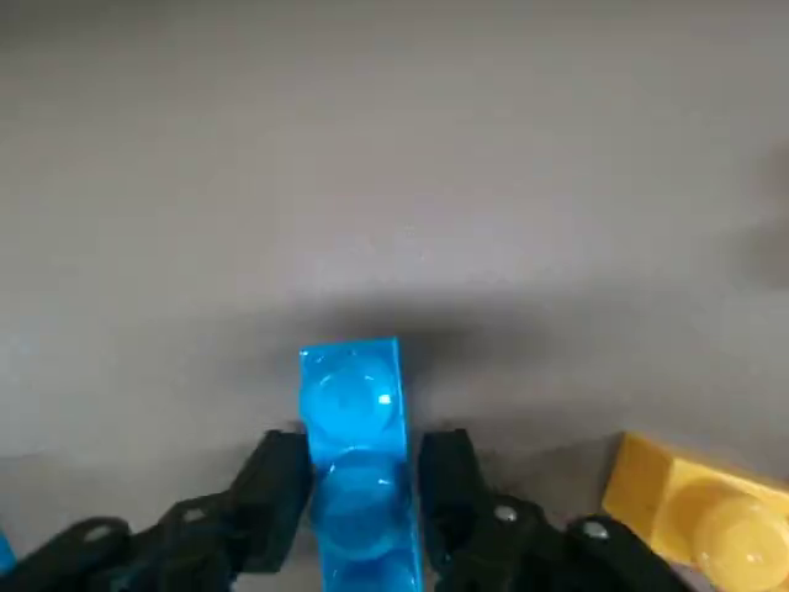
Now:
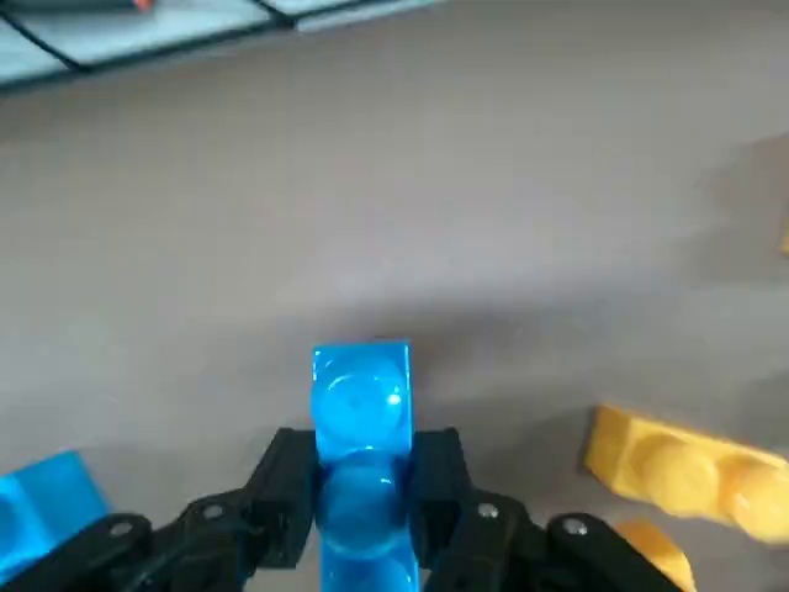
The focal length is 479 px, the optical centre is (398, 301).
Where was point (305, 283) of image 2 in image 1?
[272, 267]
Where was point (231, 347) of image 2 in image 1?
[178, 341]
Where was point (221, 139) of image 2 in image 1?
[179, 88]
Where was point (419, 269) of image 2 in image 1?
[413, 257]
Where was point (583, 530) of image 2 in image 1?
on the gripper
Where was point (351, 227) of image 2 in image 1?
[333, 202]
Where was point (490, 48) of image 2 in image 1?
out of view
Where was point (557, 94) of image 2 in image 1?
[591, 54]
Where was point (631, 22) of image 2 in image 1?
out of view
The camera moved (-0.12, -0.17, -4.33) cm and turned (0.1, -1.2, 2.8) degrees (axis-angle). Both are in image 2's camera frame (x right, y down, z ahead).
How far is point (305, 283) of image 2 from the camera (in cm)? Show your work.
Match in image 1: (272, 267)
Lens distortion: small
Without the rotation = (272, 267) rotated by (-0.1, 1.2, -2.8) degrees = (281, 274)
Disparity in x = 281 − 305 = -24 px
Pixels from centre = 281 − 398 = -117 px
Depth = (focal length × move right − pixels from centre × move ahead) ÷ disparity = (479 × (-0.12) − (-117) × (-4.33)) ÷ (-24) = (-57.48 − 506.61) ÷ (-24) = -564.09 ÷ (-24) = 23.5 cm
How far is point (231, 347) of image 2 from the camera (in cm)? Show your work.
Match in image 1: (178, 341)
Lens distortion: small
Without the rotation = (178, 341) rotated by (-0.1, 1.2, -2.8) degrees = (192, 352)
Disparity in x = 192 − 231 = -39 px
Pixels from centre = 192 − 398 = -206 px
Depth = (focal length × move right − pixels from centre × move ahead) ÷ disparity = (479 × (-0.12) − (-206) × (-4.33)) ÷ (-39) = (-57.48 − 891.98) ÷ (-39) = -949.46 ÷ (-39) = 24.3 cm
